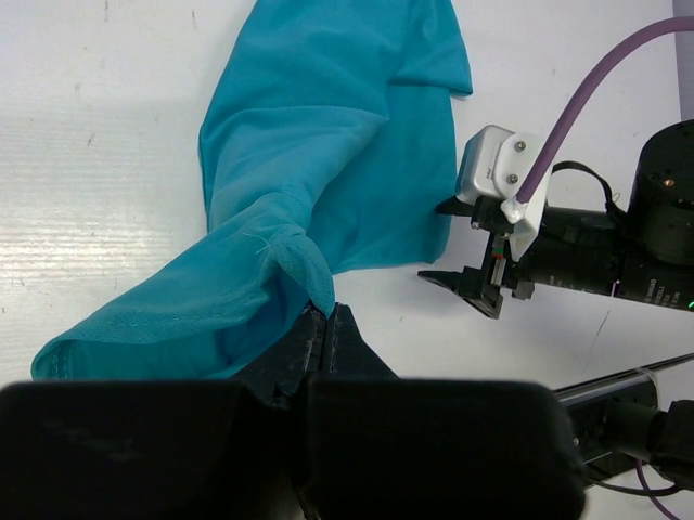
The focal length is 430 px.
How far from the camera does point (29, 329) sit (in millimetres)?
295

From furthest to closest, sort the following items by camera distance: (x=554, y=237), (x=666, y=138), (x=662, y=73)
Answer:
(x=662, y=73) > (x=554, y=237) > (x=666, y=138)

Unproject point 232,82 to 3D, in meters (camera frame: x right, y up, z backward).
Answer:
(-0.093, 0.148, -0.345)

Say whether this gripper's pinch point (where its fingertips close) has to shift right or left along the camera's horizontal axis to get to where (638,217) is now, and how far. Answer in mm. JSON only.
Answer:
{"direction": "right", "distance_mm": 169}

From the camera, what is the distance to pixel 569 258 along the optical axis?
0.28 meters

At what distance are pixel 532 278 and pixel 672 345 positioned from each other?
19.66 inches

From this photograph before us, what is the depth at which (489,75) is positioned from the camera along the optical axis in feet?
1.61

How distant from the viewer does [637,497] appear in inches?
22.64

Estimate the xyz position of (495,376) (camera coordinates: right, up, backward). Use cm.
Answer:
(16.6, -12.6, -47.7)

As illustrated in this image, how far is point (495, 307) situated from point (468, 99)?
0.883 feet

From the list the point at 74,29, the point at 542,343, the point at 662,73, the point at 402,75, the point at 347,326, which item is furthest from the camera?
the point at 662,73

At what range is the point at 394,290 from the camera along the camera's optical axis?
0.42 meters

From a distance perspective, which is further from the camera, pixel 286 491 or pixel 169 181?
pixel 169 181

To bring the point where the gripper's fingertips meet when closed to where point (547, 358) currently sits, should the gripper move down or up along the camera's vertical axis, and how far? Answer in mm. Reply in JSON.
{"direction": "down", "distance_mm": 98}

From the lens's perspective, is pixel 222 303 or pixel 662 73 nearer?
pixel 222 303

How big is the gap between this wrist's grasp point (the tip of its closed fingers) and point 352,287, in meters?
0.26

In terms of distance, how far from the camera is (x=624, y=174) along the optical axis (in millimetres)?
595

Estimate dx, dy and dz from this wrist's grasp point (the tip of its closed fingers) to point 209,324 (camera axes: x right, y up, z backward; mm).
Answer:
(-48, -7, -19)

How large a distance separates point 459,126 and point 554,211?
0.21 meters

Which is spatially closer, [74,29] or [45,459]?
[45,459]

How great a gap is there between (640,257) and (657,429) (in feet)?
1.12

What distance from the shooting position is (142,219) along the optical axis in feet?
1.08

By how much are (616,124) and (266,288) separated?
0.62 meters

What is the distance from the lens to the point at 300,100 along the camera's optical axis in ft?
1.20

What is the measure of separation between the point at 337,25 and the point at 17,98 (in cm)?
25.7

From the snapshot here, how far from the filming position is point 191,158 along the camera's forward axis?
347 millimetres

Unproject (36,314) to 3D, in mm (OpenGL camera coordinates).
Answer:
(-219, -36, -297)
